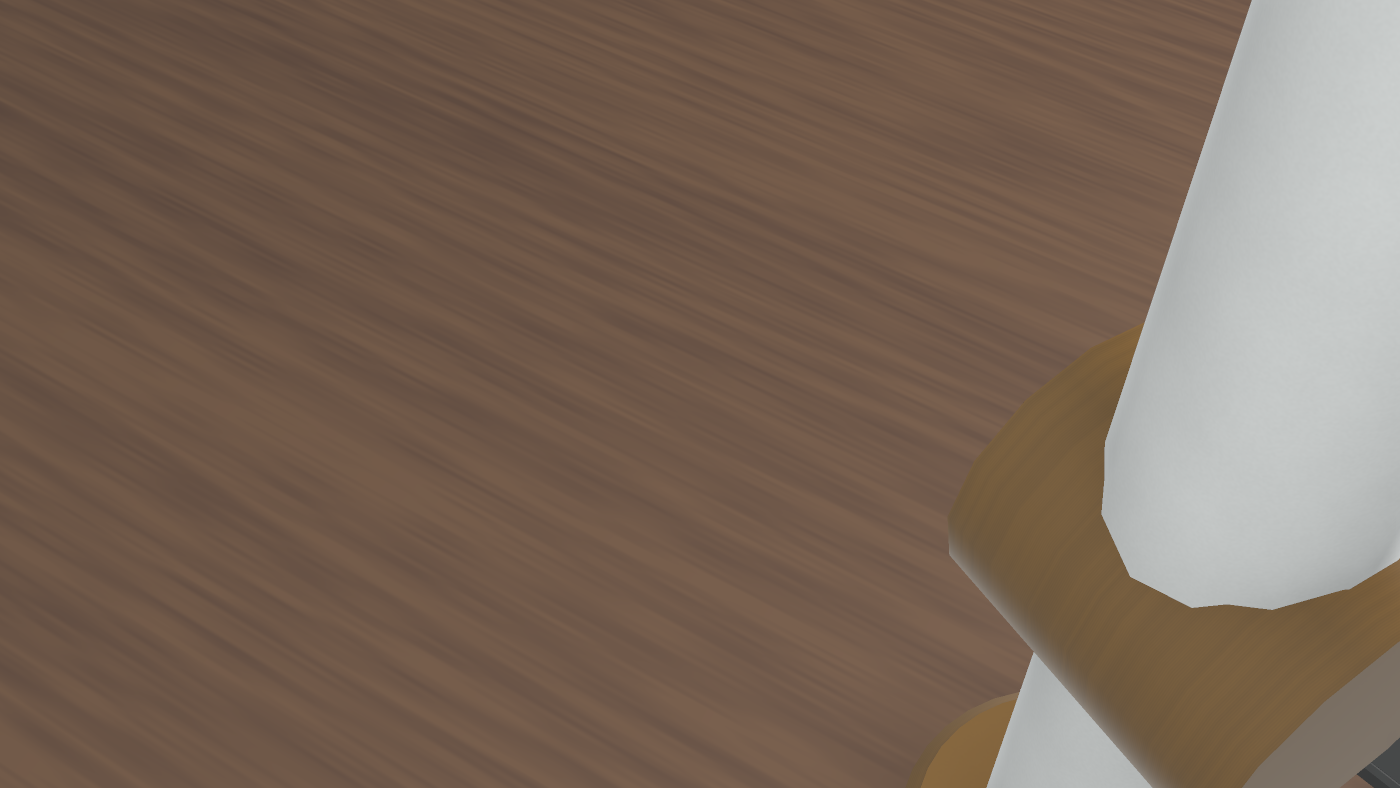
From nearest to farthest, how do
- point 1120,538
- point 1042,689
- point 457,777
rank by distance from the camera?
point 1120,538, point 1042,689, point 457,777

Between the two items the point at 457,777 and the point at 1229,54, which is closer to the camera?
the point at 457,777

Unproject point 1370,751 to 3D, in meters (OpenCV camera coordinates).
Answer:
(0.141, 0.075, 0.339)

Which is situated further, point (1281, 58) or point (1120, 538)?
point (1120, 538)

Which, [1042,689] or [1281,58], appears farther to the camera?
[1042,689]

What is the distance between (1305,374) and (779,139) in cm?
43.8

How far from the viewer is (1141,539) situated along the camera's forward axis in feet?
0.99

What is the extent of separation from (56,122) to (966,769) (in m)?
0.46

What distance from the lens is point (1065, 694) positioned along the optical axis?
352 mm

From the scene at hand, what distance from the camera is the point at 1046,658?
1.112 ft

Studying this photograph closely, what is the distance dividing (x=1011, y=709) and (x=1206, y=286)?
223 mm

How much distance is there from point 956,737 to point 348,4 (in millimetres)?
449

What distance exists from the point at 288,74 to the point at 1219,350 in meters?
0.52

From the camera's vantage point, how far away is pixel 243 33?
70.9 cm

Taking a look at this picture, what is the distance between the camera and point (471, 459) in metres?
0.56

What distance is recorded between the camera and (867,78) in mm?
702

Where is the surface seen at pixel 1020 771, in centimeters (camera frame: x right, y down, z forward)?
(7.7, 9.0, 38.7)

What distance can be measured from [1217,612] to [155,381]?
401 millimetres

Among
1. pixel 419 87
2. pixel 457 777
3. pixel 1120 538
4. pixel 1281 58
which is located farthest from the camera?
pixel 419 87

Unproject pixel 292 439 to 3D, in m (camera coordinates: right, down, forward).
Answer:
(-0.141, 0.016, 0.558)

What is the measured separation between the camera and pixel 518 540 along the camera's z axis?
1.748 feet

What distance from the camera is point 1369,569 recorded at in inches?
11.44

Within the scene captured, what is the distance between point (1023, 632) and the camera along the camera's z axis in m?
0.34
